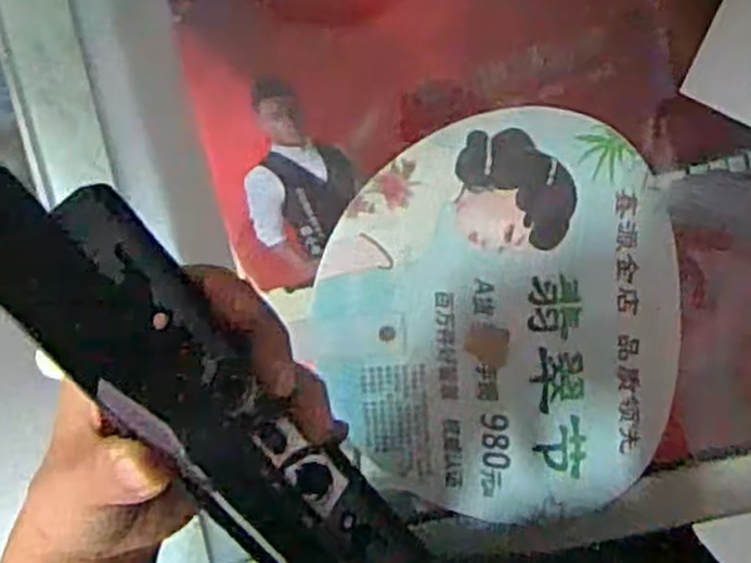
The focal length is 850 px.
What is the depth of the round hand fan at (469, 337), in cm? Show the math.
Opposite edges: (493, 110), (493, 522)
Real size ≈ 21.2 cm
Size in pixels = 522 - 110 = 412 px
Depth = focal length × real size / size in pixels = 850 × 21.2 / 412 = 43.7 cm
